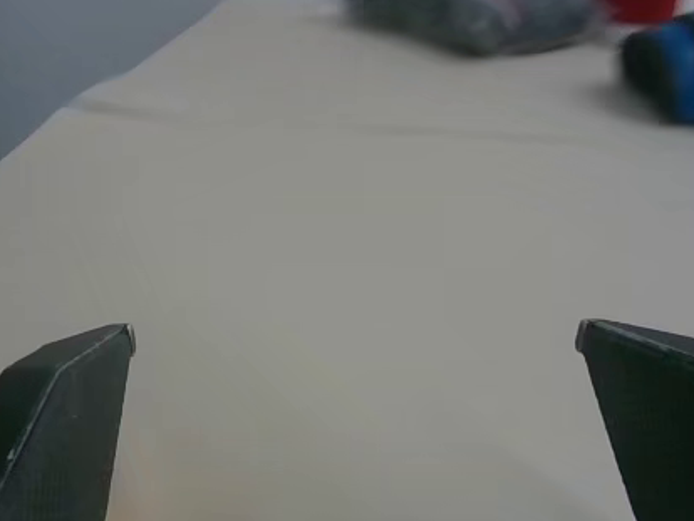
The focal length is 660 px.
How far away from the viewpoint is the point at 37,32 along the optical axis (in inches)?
34.05

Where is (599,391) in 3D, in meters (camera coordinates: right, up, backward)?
(0.038, -0.020, -0.102)

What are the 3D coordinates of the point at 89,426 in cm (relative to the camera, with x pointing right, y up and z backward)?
(-3.2, -2.0, -7.8)

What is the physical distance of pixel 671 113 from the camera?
16.82 inches

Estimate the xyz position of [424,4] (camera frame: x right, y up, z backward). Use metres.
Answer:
(0.066, 0.221, -0.589)

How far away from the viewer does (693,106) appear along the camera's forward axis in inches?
16.47

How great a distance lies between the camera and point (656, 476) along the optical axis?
0.08m

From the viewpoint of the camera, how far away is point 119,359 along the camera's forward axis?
92mm

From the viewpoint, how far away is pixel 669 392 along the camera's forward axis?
82 millimetres

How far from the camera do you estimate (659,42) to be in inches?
17.12

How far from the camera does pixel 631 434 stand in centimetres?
9.1

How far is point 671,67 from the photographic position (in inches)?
16.72
